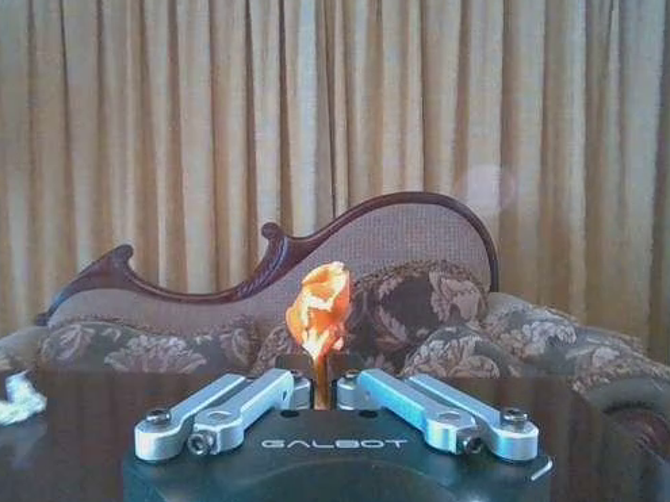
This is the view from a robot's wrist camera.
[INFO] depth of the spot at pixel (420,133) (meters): 2.42
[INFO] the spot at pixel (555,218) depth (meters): 2.49
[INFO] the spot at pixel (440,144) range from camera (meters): 2.45
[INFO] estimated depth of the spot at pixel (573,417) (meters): 0.63
